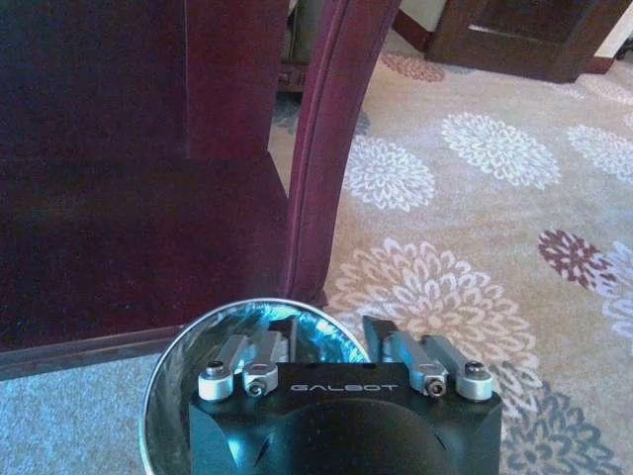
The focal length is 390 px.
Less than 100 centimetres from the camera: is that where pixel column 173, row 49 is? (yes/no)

yes

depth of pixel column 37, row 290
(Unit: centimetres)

58.1 centimetres

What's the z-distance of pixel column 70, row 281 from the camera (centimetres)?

60.2 centimetres

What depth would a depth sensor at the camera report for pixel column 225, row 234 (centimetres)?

73.1 centimetres

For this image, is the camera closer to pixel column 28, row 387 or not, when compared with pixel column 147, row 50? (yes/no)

yes

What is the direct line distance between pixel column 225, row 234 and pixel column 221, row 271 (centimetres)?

8.7 centimetres

